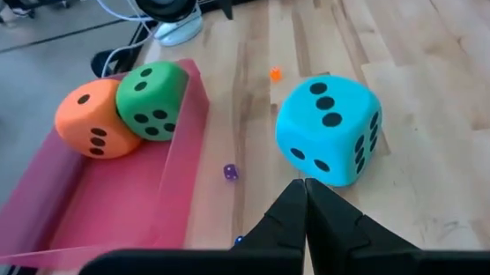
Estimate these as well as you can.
Along the camera's viewing axis, the bright green die at column 150, row 92 is 13.2 in out.
Moving straight along its axis, the tool tip reaches the level of the orange die at column 92, row 128 after 9.2 in.
From the fingertips, the distance to the big dice at column 330, row 118 comes to 5.8 in.
The lateral shift required before the jaws line up with the bright green die at column 150, row 92 is 6.4 in left.
